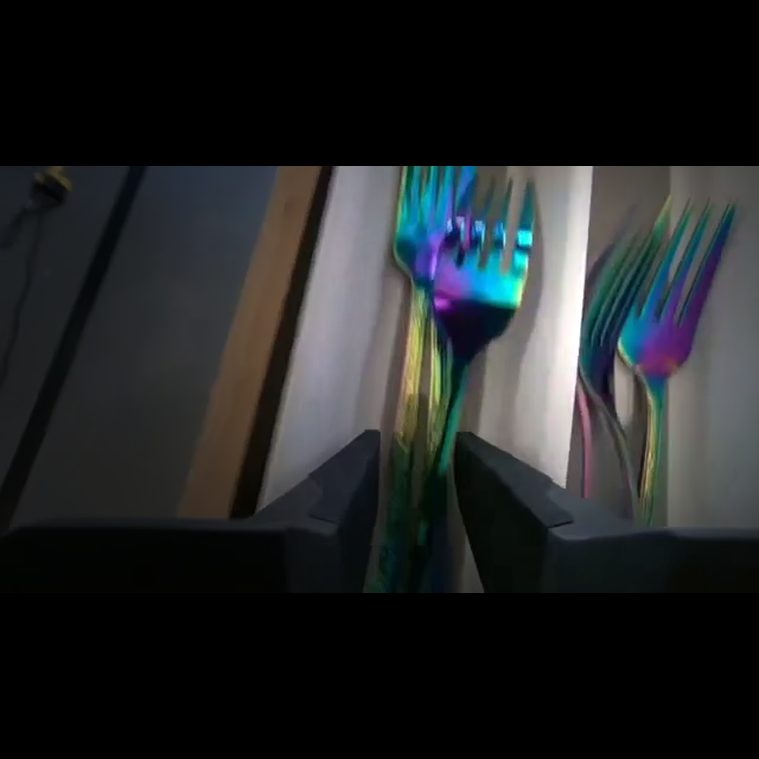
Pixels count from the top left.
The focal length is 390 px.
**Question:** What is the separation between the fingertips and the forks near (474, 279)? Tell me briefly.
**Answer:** I'd put it at 5.0 cm.

